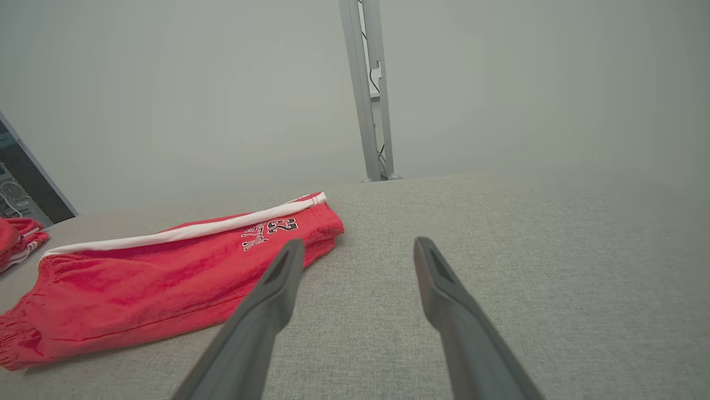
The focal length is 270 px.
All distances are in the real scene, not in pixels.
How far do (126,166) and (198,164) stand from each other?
0.726ft

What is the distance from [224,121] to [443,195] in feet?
1.874

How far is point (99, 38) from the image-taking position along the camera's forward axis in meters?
0.574

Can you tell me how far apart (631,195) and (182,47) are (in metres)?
0.805

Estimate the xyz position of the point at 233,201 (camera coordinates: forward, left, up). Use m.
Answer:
(0.432, 0.191, 0.032)

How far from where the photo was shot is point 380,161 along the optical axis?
27.42 inches

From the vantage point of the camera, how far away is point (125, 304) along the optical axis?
228mm

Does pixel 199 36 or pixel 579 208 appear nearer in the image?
pixel 579 208

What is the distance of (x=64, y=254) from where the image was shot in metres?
0.273

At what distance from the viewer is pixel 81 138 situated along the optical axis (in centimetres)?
71.1

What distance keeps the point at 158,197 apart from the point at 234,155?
0.299 m

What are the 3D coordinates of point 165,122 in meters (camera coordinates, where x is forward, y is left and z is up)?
(0.671, 0.468, 0.245)

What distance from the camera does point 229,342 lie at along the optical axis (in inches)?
2.49

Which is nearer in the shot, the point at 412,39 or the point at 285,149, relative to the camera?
the point at 412,39

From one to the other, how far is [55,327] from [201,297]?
11.1 centimetres

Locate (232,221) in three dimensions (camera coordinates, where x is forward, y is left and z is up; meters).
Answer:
(0.306, 0.136, 0.000)

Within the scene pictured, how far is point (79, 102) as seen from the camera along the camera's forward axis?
2.154 feet

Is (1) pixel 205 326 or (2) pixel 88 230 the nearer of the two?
(1) pixel 205 326

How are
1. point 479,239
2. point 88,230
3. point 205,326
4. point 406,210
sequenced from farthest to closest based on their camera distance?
point 88,230 > point 406,210 > point 479,239 > point 205,326

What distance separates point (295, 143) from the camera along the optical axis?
0.676m

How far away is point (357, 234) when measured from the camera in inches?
11.37

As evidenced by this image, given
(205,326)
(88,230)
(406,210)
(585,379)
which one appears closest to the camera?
(585,379)

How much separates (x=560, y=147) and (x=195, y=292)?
0.749 m
